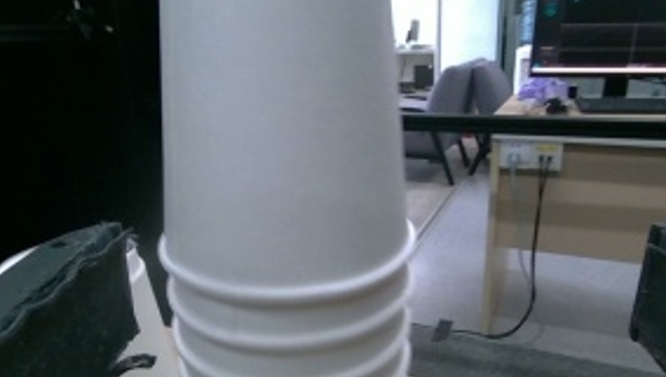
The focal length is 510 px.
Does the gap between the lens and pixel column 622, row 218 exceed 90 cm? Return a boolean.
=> true
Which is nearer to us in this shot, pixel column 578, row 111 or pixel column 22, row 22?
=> pixel column 22, row 22
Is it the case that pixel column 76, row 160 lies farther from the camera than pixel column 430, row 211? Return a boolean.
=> false
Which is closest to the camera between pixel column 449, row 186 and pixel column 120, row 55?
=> pixel column 120, row 55
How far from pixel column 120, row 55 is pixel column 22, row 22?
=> 23 cm
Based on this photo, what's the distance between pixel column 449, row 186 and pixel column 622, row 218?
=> 192 cm
